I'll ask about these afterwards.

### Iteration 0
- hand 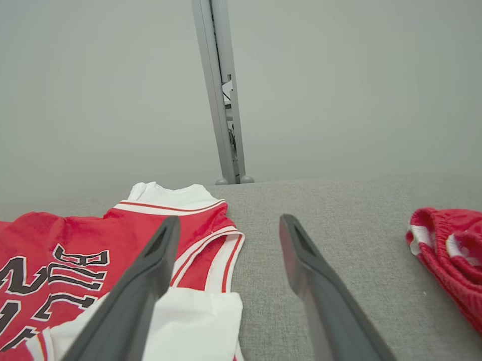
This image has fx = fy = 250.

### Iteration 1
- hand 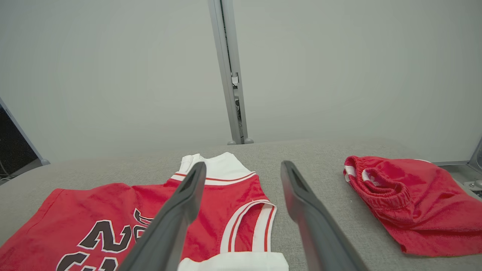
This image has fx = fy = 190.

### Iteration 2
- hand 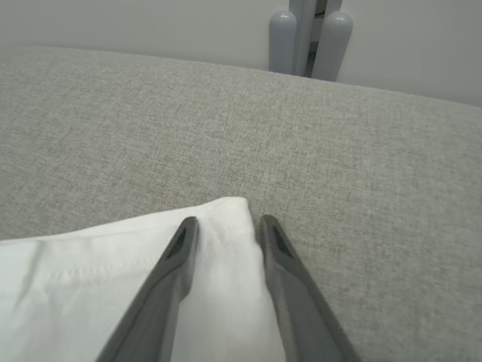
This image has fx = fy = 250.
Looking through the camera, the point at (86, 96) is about 16.8 centimeters away.
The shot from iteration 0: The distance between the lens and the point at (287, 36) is 55.6 centimeters.
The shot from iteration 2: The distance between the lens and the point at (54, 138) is 14.6 centimeters.
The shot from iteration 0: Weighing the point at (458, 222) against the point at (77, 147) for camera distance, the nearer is the point at (458, 222).
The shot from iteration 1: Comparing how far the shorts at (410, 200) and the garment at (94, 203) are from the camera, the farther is the garment.
